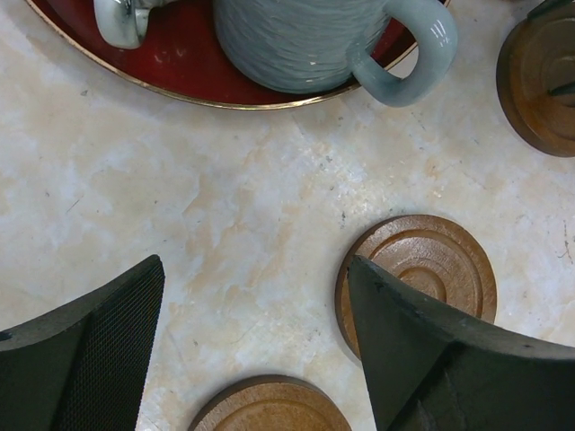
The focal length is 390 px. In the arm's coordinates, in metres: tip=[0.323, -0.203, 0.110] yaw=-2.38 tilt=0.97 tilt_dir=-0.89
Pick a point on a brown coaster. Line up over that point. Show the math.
Brown coaster: pixel (567, 45)
Spot straight below the gripper: (236, 260)
Gap right in the image ≈ 0.235 m
Gap up in the image ≈ 0.153 m
Image right, in the arm's axes = (cos(yaw), sin(yaw)) = (cos(-2.38), sin(-2.38)) = (-0.724, -0.690)
Image up, in the arm's axes = (-sin(yaw), cos(yaw)) = (0.690, -0.724)
Move = gap right × image right + gap up × image up = 0.235 × (-0.724, -0.690) + 0.153 × (0.690, -0.724) = (-0.065, -0.273) m
Target = tip + move = (0.323, -0.203) + (-0.065, -0.273) = (0.258, -0.476) m
Length of the move = √((-0.065)² + (-0.273)²) = 0.281 m
Lined up already (within 0.02 m)? 0.281 ≥ 0.02, so no
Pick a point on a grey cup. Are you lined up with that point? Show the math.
Grey cup: pixel (297, 44)
Spot straight below the gripper: (236, 260)
Gap right in the image ≈ 0.023 m
Gap up in the image ≈ 0.104 m
Image right, in the arm's axes = (cos(yaw), sin(yaw)) = (cos(-2.38), sin(-2.38)) = (-0.724, -0.690)
Image up, in the arm's axes = (-sin(yaw), cos(yaw)) = (0.690, -0.724)
Move = gap right × image right + gap up × image up = 0.023 × (-0.724, -0.690) + 0.104 × (0.690, -0.724) = (0.055, -0.091) m
Target = tip + move = (0.323, -0.203) + (0.055, -0.091) = (0.378, -0.294) m
Length of the move = √(0.055² + (-0.091)²) = 0.106 m
Lined up (within 0.02 m)? 0.106 ≥ 0.02, so no
